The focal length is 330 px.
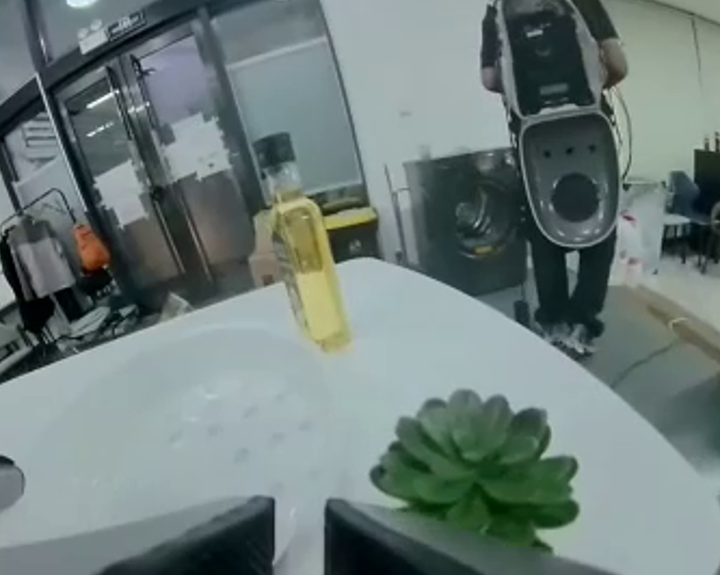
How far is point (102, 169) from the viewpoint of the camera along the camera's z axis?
2.447 meters

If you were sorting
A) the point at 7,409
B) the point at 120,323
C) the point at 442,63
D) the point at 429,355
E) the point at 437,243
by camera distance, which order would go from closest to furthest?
1. the point at 429,355
2. the point at 7,409
3. the point at 437,243
4. the point at 442,63
5. the point at 120,323

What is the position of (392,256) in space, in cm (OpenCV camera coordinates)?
(27.0, -26.1, 276.5)

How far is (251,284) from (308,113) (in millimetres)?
1608

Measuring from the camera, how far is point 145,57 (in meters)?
2.197

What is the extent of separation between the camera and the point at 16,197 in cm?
233.1

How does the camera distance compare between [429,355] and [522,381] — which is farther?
[429,355]

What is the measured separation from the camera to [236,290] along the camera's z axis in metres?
3.054

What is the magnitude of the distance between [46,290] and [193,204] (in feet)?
5.495

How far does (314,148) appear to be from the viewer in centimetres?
270.5

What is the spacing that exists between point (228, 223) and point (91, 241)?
1237mm

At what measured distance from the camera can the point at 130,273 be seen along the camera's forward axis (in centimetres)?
282.6

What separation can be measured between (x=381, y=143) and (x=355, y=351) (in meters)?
2.437

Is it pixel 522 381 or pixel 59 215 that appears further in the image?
pixel 59 215

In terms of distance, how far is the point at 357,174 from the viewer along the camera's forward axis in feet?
9.267

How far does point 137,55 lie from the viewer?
217.1cm

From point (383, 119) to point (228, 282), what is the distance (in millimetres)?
1973

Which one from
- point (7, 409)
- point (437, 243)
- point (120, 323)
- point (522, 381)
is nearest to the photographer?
point (522, 381)

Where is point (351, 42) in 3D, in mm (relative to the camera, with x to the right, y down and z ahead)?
(-6, -1789, 2178)

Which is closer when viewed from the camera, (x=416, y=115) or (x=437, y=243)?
(x=437, y=243)

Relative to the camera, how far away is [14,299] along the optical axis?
7.599 feet

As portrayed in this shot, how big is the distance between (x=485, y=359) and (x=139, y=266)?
134.80 inches

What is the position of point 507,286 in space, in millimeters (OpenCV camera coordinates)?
(923, -23, 2034)
